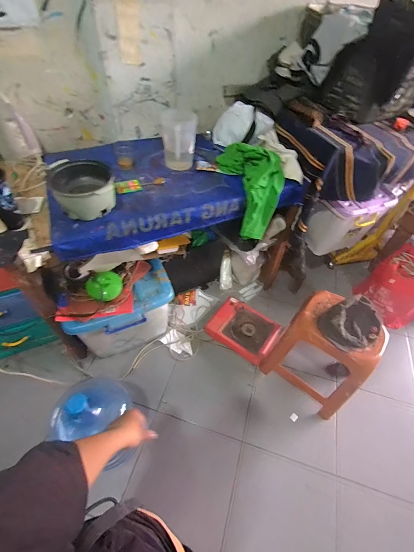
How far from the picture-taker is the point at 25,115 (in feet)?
3.505

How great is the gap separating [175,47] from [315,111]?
2.052 feet

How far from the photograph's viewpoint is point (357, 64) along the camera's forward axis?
3.490 feet

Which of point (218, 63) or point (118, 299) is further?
point (218, 63)

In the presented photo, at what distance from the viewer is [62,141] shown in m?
1.187

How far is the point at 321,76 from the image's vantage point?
1.122 m

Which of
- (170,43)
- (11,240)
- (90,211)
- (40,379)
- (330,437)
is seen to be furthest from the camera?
(40,379)

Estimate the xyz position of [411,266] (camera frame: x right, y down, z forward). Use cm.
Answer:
(112.9, -5.3, 148.4)

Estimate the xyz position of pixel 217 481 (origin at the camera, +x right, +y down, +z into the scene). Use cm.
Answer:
(4.3, 82.3, 107.7)

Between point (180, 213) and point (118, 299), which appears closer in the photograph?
point (180, 213)

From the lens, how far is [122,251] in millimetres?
975

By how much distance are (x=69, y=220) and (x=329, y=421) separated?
135.4cm

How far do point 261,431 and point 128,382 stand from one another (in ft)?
2.169

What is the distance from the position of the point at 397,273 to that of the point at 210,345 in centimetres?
110.2

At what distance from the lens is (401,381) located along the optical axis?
1487 millimetres

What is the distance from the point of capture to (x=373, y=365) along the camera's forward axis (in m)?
0.958

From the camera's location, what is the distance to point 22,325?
1184 mm

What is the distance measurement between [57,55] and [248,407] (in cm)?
163.1

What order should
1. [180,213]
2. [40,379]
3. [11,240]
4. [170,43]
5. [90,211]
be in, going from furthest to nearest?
[40,379] → [170,43] → [180,213] → [90,211] → [11,240]

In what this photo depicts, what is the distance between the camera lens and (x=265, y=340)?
1428 millimetres

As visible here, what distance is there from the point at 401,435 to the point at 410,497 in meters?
0.256

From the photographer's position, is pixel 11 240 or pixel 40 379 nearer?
pixel 11 240

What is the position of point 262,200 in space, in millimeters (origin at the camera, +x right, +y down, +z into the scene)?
(215, -294, 1050)
